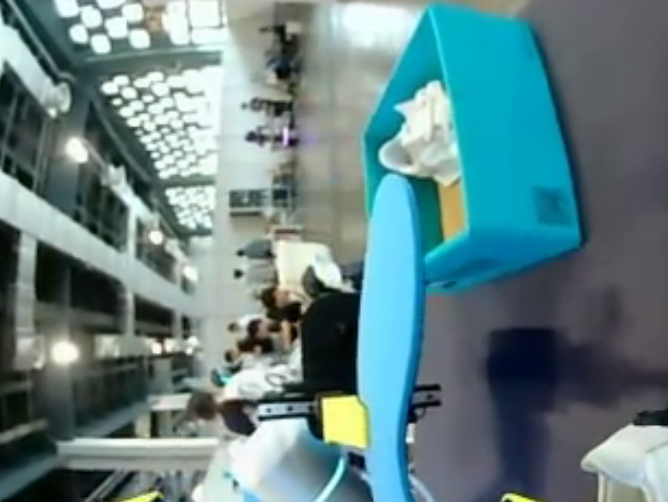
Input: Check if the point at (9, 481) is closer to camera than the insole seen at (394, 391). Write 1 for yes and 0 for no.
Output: 0
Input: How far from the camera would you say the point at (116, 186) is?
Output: Approximately 7.74 m.
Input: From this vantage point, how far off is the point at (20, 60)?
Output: I'd say 5.19 m.
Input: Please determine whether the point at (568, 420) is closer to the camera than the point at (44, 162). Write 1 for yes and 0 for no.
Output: 1
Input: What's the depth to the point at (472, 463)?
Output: That's 0.67 m.
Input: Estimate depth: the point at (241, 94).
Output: 7.70 m or so.
